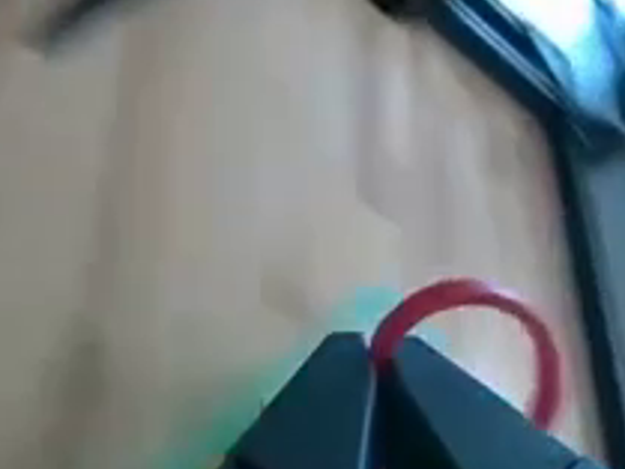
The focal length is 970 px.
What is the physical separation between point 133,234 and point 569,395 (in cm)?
30.9

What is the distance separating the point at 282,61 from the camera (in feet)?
1.696

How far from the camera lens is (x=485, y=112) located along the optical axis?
0.678 meters

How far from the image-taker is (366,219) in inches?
19.91

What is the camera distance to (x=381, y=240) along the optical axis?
50.6 cm

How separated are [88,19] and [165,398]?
17.2 cm

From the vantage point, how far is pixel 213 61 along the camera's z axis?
471 millimetres

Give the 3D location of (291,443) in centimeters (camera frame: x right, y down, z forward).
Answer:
(-0.2, 1.7, 7.8)

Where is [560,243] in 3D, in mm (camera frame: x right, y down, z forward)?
(169, 6, 669)

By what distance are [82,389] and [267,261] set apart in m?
0.125

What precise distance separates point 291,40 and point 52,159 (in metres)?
0.201

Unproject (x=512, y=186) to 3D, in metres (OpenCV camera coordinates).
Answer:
(0.133, -0.032, 0.654)

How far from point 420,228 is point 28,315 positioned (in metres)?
0.263

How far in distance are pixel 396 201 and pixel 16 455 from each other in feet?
0.928

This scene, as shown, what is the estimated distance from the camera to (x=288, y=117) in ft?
1.631

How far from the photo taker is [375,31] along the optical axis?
0.612m

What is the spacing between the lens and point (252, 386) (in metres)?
0.390

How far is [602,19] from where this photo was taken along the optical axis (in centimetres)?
386.6
